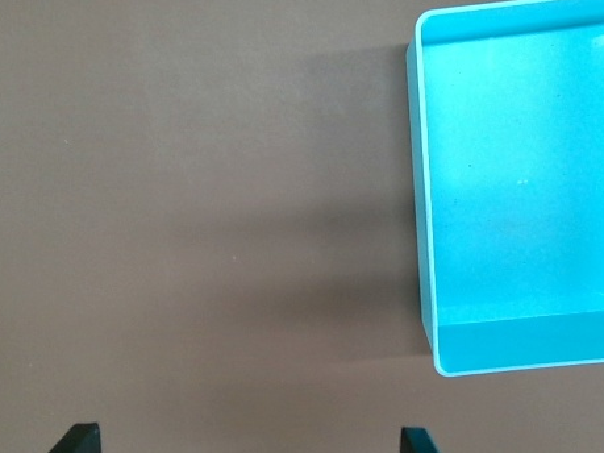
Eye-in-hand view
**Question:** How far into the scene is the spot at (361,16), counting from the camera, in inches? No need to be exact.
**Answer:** 20in

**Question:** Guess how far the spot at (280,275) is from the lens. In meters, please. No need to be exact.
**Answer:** 0.55m

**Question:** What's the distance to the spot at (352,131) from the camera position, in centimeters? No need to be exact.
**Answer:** 53cm

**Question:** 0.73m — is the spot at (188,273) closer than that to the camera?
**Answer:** yes

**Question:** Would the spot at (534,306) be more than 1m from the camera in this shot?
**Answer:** no

